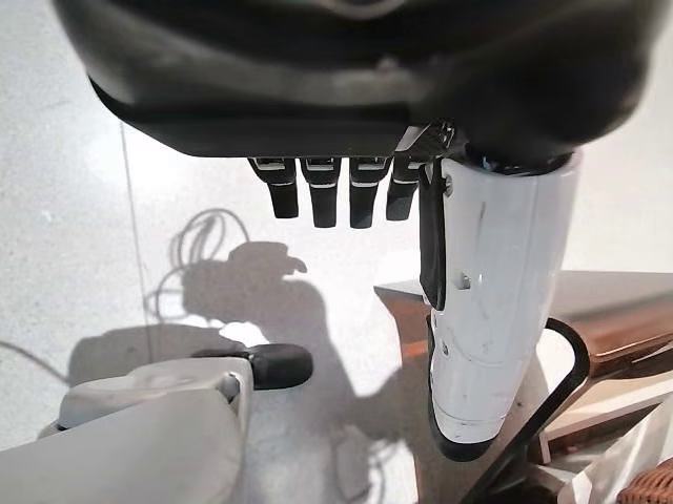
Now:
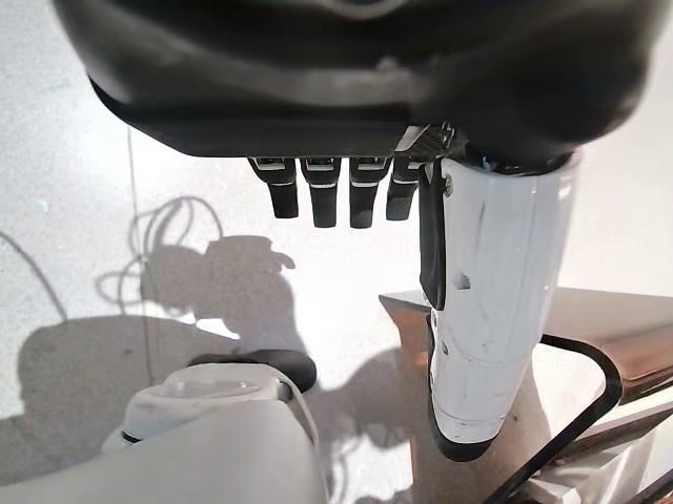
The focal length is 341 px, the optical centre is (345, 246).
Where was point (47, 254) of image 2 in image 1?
[53, 261]
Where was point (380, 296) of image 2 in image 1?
[375, 287]
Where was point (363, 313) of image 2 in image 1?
[358, 305]
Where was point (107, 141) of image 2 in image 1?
[104, 152]
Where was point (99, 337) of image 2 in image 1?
[104, 337]
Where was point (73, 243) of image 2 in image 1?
[76, 249]
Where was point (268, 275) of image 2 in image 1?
[263, 272]
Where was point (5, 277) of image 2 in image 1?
[15, 284]
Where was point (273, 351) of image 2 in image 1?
[271, 345]
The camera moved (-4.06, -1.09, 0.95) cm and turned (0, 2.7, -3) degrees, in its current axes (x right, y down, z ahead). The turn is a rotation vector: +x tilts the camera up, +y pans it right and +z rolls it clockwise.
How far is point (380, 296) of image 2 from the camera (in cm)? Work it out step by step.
Same point in image 1: (375, 287)
Lens distortion: small
Corrected for the turn = (375, 287) rotated by (0, -2.7, 3) degrees = (357, 288)
Shift in x = 357 - 380 = -23 px
Pixels from centre = 357 - 345 = 12 px
Depth = (focal length * move right - pixels from centre * move ahead) / shift = (341 * (-4.06) - 12 * 0.95) / (-23) = (-1384.46 - 11.4) / (-23) = -1395.86 / (-23) = 60.7 cm
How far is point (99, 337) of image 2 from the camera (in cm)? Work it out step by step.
Same point in image 1: (104, 337)
Lens distortion: small
Corrected for the turn = (104, 337) rotated by (0, -2.7, 3) degrees = (74, 327)
Shift in x = 74 - 99 = -25 px
Pixels from centre = 74 - 345 = -271 px
Depth = (focal length * move right - pixels from centre * move ahead) / shift = (341 * (-4.06) - (-271) * 0.95) / (-25) = (-1384.46 - (-257.45)) / (-25) = -1127.01 / (-25) = 45.1 cm
